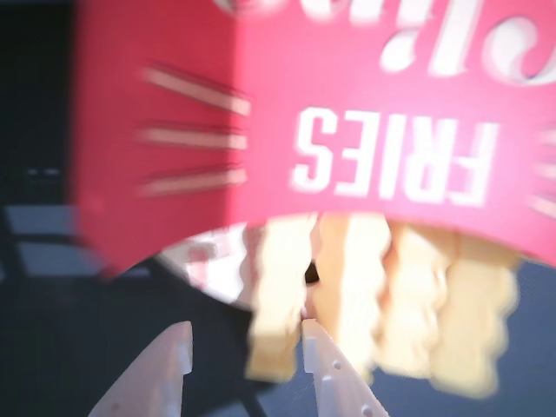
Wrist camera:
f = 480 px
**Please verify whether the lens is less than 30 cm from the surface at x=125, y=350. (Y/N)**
Y

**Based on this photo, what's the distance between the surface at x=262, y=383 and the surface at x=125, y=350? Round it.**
5 cm

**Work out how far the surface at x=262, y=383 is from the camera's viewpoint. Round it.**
14 cm

